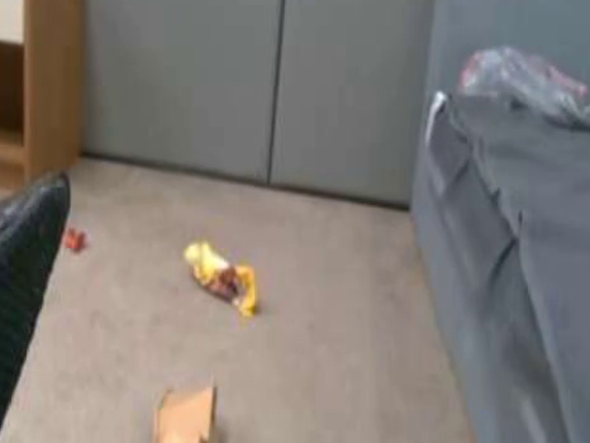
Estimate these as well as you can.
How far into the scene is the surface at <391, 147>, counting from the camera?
1.8 m
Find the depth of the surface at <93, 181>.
1.7 m
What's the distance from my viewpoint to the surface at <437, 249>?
1.2 m
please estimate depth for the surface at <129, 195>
1.6 m
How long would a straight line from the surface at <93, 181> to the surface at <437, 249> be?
1.0 m
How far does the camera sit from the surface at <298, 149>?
1.8 m
